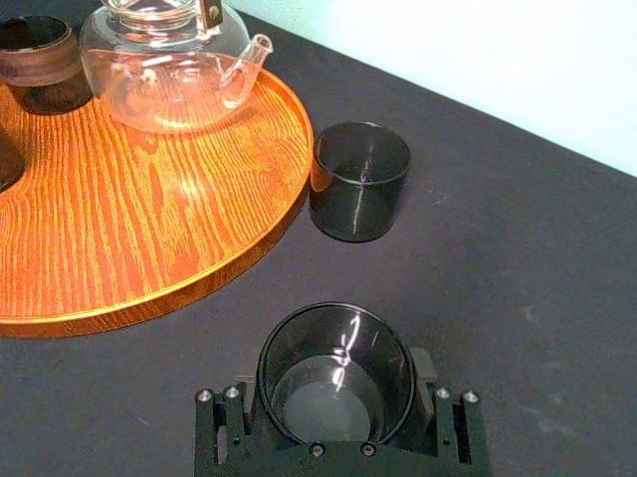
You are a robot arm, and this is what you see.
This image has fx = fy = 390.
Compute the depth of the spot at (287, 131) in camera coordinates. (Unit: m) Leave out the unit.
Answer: 0.357
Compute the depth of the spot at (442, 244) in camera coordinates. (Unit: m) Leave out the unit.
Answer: 0.283
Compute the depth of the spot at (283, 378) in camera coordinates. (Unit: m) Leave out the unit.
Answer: 0.190
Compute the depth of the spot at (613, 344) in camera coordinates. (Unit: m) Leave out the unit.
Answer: 0.238
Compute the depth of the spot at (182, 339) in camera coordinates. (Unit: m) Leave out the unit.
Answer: 0.228
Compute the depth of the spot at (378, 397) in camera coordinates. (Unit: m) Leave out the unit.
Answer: 0.186
